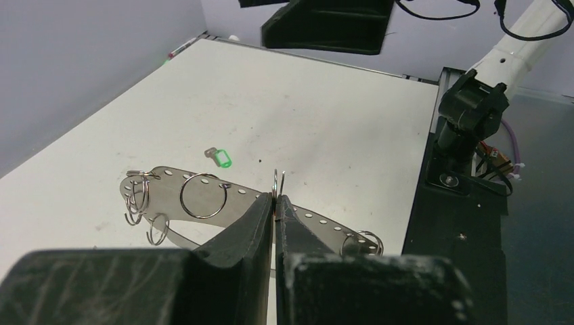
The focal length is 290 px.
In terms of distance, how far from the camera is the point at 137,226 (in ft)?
1.52

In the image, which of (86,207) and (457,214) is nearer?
(457,214)

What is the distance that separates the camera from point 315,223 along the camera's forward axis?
161mm

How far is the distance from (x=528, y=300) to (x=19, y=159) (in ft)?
2.99

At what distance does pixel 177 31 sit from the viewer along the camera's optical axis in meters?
0.88

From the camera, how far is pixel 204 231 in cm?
45.5

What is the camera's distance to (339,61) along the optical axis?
804 millimetres

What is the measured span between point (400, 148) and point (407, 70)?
1.059 ft

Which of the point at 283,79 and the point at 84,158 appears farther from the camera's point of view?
the point at 283,79

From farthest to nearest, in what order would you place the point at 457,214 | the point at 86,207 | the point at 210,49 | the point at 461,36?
1. the point at 210,49
2. the point at 461,36
3. the point at 86,207
4. the point at 457,214

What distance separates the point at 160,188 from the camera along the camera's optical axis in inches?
5.85

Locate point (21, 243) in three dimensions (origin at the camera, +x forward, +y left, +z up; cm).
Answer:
(45.1, 41.1, -12.0)

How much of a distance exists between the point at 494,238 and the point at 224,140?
0.49 metres

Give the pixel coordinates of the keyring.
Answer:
[182,203]

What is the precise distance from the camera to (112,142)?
60.4 centimetres

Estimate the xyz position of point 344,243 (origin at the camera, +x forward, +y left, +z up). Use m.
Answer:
(0.161, -0.032, -0.042)

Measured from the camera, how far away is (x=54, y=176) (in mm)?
546

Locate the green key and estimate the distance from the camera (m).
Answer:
(221,158), 0.562 m

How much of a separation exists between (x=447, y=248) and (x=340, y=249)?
340mm
